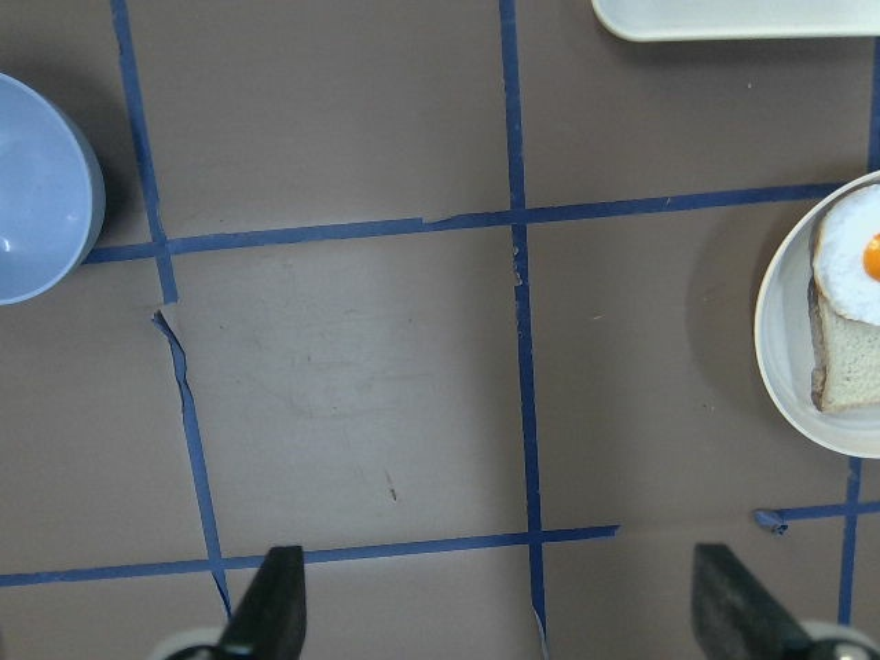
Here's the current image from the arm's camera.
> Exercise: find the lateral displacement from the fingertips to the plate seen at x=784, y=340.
Right: 22.1 centimetres
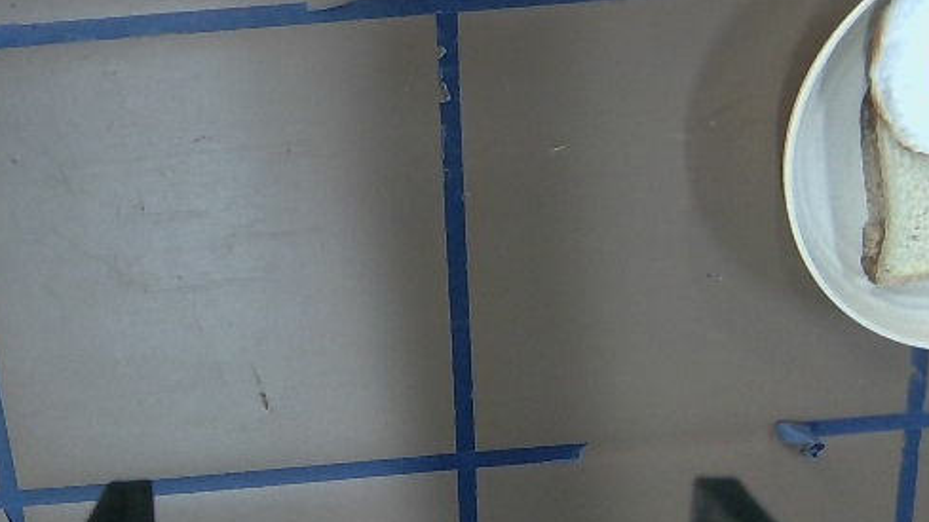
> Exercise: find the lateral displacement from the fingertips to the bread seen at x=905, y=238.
Right: 25.5 centimetres
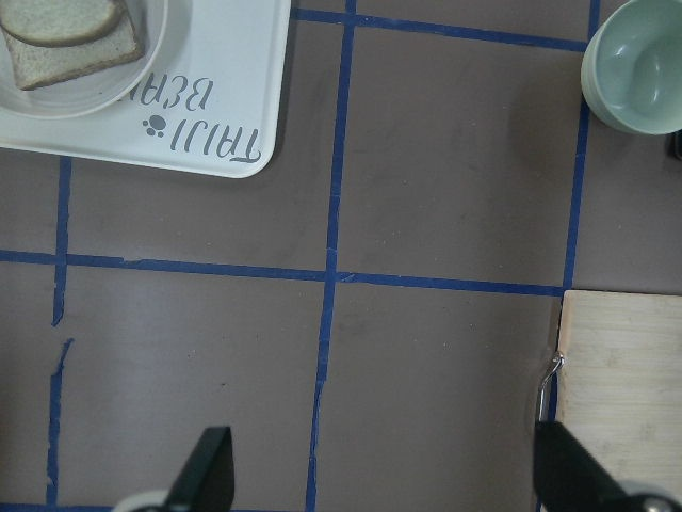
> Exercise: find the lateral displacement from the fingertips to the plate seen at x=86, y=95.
Left: 24.2 centimetres
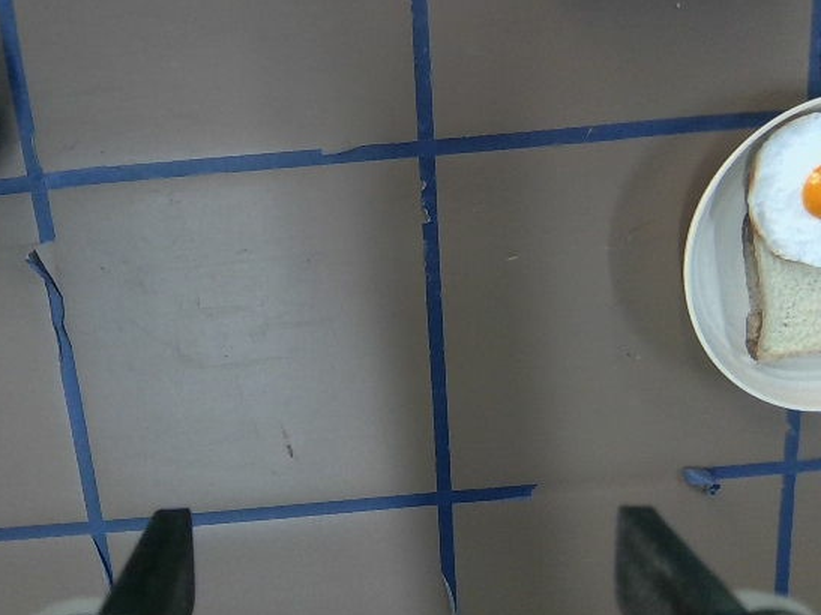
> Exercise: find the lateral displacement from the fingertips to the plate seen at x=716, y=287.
Right: 22.2 centimetres
